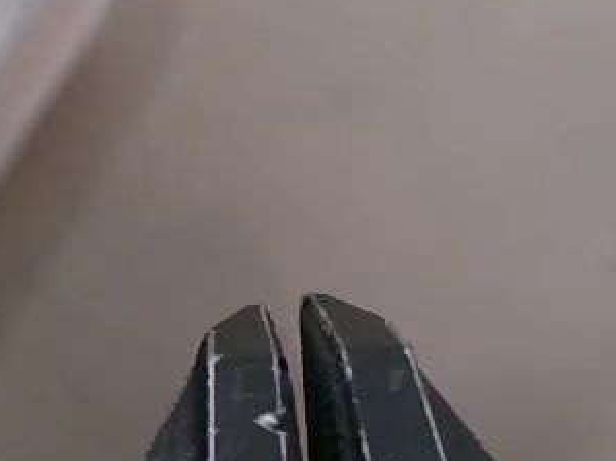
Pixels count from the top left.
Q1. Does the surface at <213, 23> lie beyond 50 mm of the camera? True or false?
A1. true

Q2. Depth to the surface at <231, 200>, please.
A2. 119 mm

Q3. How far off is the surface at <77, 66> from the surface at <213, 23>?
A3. 24 mm

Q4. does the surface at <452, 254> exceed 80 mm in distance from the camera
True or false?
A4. true

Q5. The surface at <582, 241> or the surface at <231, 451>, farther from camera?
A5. the surface at <582, 241>

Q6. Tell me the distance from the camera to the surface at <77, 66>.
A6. 117 mm

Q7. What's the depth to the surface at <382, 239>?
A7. 123 mm

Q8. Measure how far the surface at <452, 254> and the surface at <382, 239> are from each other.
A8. 11 mm

